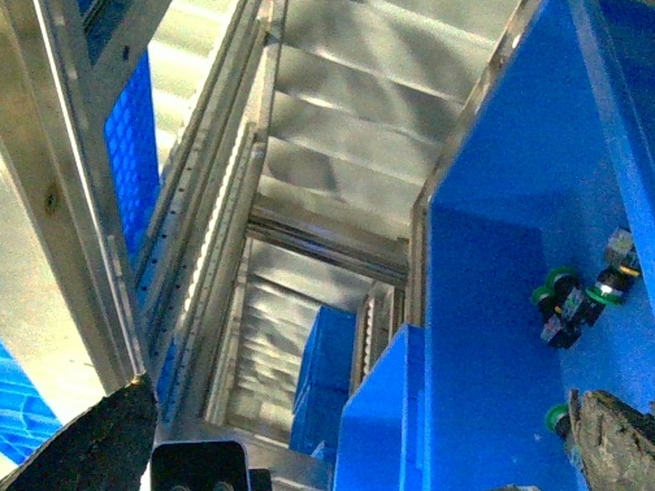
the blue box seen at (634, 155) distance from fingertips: 30 centimetres
